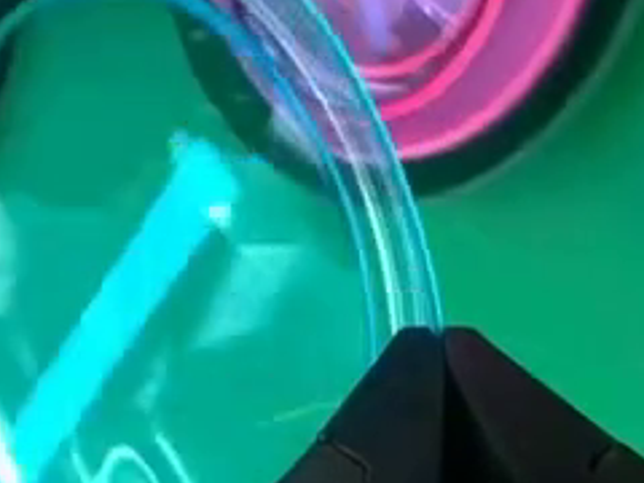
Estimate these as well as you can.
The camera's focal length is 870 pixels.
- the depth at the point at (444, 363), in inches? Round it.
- about 4 inches
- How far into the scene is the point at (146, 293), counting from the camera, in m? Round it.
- about 0.16 metres
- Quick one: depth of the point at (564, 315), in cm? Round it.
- about 35 centimetres
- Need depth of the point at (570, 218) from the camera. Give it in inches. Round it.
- about 13 inches
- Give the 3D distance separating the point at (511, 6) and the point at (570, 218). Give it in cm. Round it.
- about 9 centimetres
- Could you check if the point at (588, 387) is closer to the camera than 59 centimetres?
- yes
